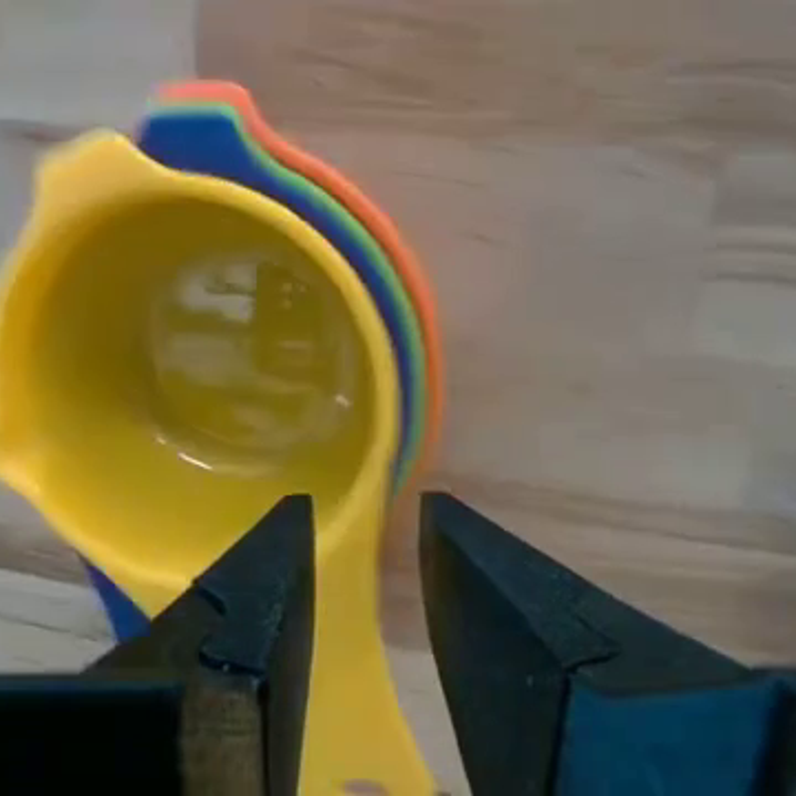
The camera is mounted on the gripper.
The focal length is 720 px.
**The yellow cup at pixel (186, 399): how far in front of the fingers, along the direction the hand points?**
approximately 62mm

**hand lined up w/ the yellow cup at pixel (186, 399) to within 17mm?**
no

